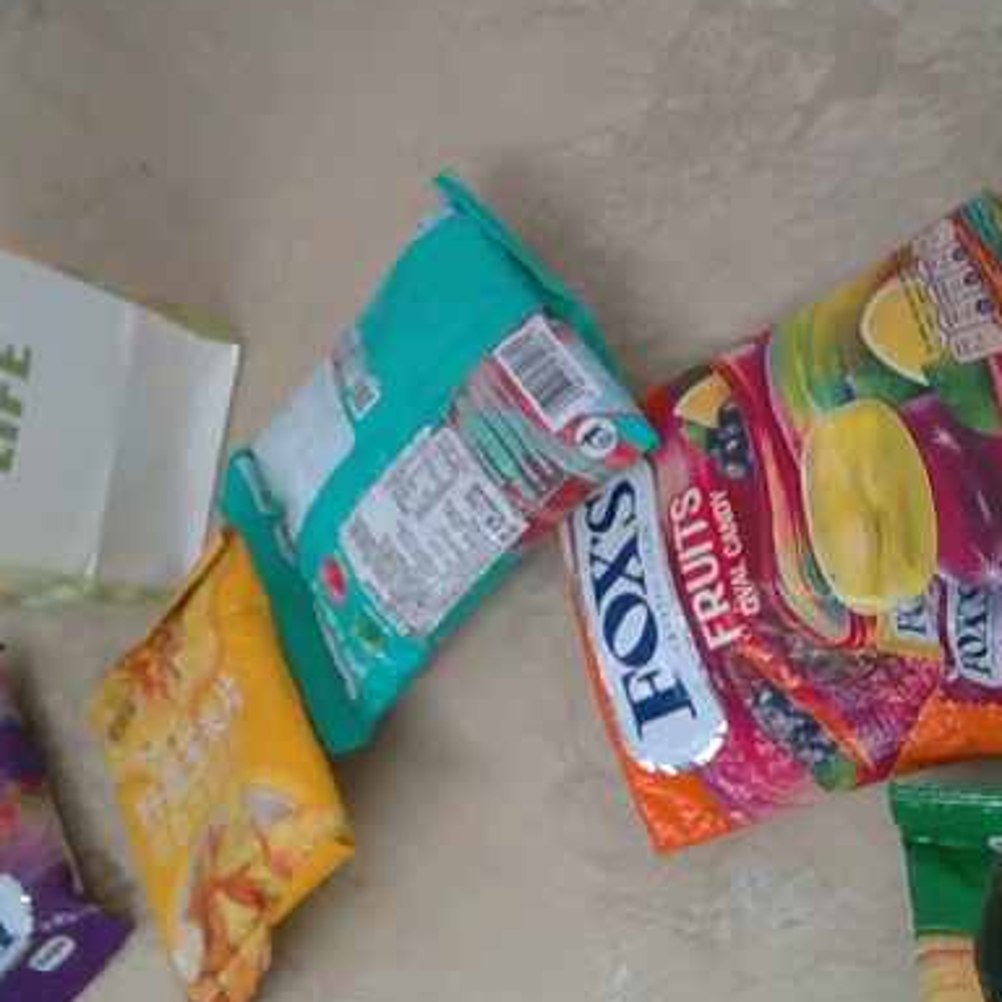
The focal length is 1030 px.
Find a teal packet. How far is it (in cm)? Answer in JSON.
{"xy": [460, 421], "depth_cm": 32.1}
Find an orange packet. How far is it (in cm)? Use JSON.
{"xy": [233, 815], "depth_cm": 34.9}
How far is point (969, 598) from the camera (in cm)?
23.2
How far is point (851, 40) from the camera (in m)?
0.313
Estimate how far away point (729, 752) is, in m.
0.273
